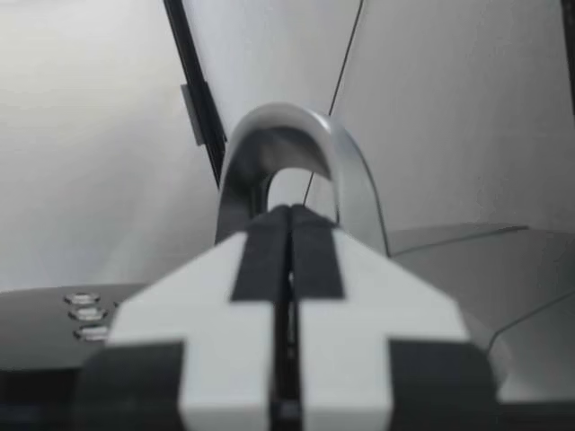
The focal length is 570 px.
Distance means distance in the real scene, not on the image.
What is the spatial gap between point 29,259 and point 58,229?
2.59 inches

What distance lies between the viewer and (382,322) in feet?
0.224

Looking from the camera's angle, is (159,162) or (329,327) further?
(159,162)

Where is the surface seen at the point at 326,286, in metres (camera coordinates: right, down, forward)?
(0.006, 0.008, 0.077)

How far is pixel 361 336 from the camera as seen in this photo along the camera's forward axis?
6.6 cm

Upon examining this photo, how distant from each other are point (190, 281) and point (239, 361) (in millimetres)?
20

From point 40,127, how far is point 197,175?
0.743 feet

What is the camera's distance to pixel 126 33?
789 mm

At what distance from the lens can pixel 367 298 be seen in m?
0.074

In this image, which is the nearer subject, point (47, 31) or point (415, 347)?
point (415, 347)

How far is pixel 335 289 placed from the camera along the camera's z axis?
0.250 feet

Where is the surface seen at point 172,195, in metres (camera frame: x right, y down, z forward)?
(-0.165, -0.042, 0.844)

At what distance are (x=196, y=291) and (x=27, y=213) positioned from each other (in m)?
0.832

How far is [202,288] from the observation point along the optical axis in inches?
3.03

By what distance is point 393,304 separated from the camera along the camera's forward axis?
7.2 cm

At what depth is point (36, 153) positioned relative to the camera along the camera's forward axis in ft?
2.652

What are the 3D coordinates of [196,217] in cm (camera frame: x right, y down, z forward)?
(-13.3, -0.9, 85.7)

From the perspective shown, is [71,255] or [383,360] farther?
[71,255]

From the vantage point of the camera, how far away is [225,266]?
3.30 inches

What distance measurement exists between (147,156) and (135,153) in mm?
18

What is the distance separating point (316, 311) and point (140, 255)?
822mm
